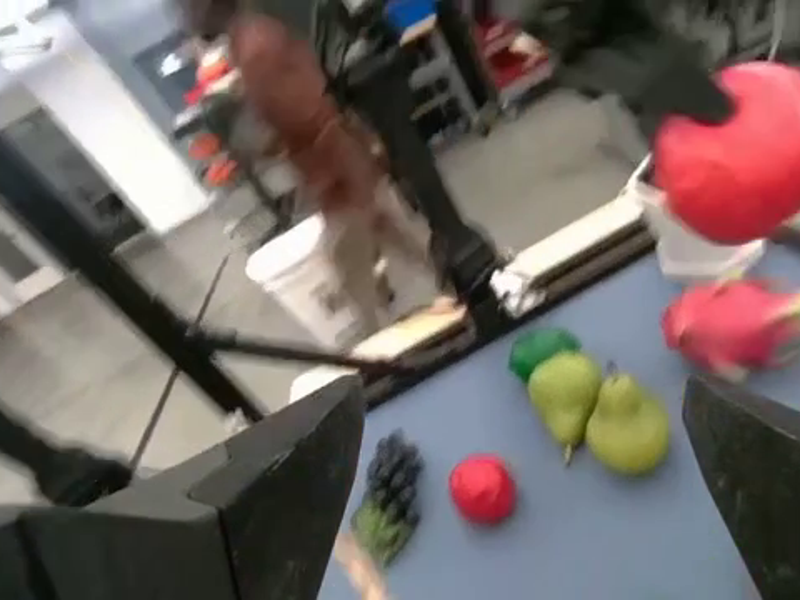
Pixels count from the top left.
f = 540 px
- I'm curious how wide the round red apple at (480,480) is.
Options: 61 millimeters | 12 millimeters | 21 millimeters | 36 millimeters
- 61 millimeters
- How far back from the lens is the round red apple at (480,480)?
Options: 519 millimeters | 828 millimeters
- 519 millimeters
